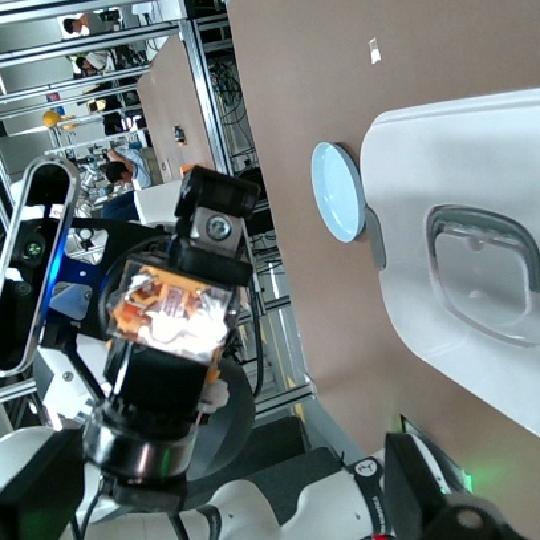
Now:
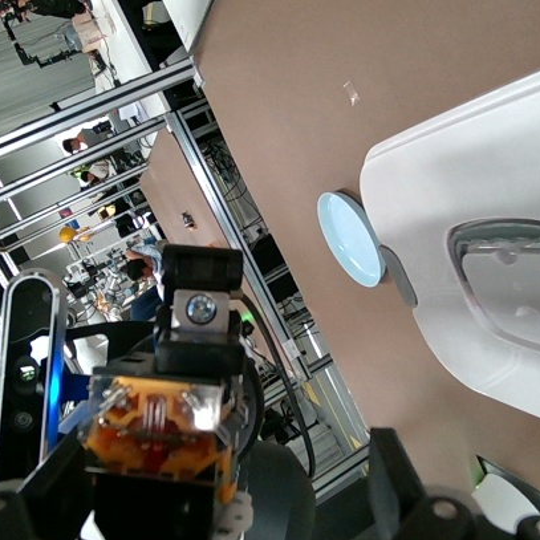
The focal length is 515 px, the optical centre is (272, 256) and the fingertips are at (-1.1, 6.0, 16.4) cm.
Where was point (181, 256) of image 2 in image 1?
[207, 179]
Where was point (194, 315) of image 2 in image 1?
[211, 231]
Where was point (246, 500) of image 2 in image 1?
[222, 386]
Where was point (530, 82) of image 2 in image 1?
[539, 94]
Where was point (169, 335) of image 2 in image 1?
[188, 242]
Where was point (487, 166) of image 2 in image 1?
[481, 159]
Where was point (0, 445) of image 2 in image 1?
out of view
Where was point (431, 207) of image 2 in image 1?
[421, 183]
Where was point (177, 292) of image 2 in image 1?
[200, 209]
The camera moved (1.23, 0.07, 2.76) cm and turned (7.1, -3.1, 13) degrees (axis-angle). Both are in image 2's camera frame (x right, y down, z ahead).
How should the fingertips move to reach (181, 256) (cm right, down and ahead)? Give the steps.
Same point in image 1: (207, 179)
Lens distortion: small
With the camera's turn undone = (207, 179) rotated by (-7.1, 3.1, -13) degrees = (227, 256)
Shift in x = 227 − 181 = 46 px
Pixels from centre = 227 − 272 = -45 px
Depth = (focal length × move right − pixels from centre × move ahead) / shift = (515 × 1.23 − (-45) × 2.76) / 46 = (633.45 − (-124.2)) / 46 = 757.65 / 46 = 16.5 cm
Right of the camera = (x − centre x) × depth / focal length = (181 − 272) × 16.5 / 515 = -2.9 cm
Down from the camera = (y − centre y) × depth / focal length = (256 − 256) × 16.5 / 515 = 0.0 cm
From the fingertips = (right, down, depth) − fingertips = (-2.9, 0.0, 16.5) − (-1.1, 6.0, 16.4) = (-1.8, -6.0, 0.1) cm
Between the fingers? no
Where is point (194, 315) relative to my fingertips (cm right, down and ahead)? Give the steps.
Same point in image 1: (211, 231)
Lens distortion: small
With the camera's turn undone = (211, 231) rotated by (-7.1, 3.1, -13) degrees = (242, 306)
Shift in x = 242 − 194 = 48 px
Pixels from centre = 242 − 272 = -30 px
Depth = (focal length × move right − pixels from centre × move ahead) / shift = (515 × 1.23 − (-30) × 2.76) / 48 = (633.45 − (-82.8)) / 48 = 716.25 / 48 = 14.9 cm
Right of the camera = (x − centre x) × depth / focal length = (194 − 272) × 14.9 / 515 = -2.3 cm
Down from the camera = (y − centre y) × depth / focal length = (315 − 256) × 14.9 / 515 = 1.7 cm
From the fingertips = (right, down, depth) − fingertips = (-2.3, 1.7, 14.9) − (-1.1, 6.0, 16.4) = (-1.2, -4.3, -1.5) cm
Between the fingers? no
